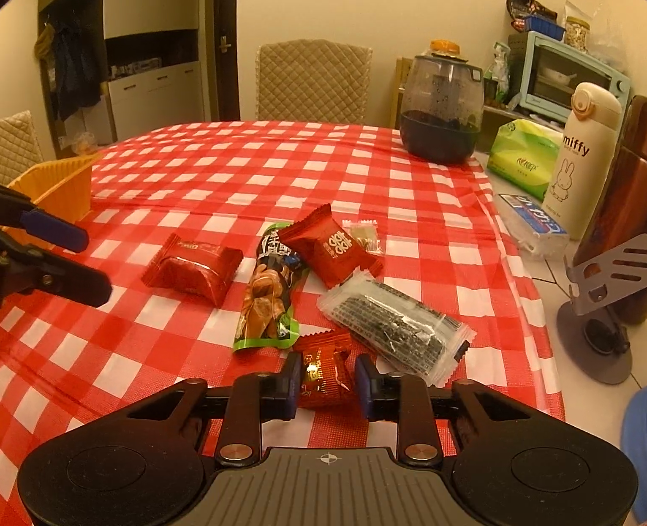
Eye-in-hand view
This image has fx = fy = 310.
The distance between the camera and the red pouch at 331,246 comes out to 8 inches.
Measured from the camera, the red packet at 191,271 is 8 inches away.
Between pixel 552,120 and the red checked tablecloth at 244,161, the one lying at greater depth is pixel 552,120.
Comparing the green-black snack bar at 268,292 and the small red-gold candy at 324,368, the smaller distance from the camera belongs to the small red-gold candy.
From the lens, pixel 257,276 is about 8 inches away.
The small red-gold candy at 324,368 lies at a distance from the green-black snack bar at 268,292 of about 3 inches.
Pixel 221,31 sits 98 inches from the camera.
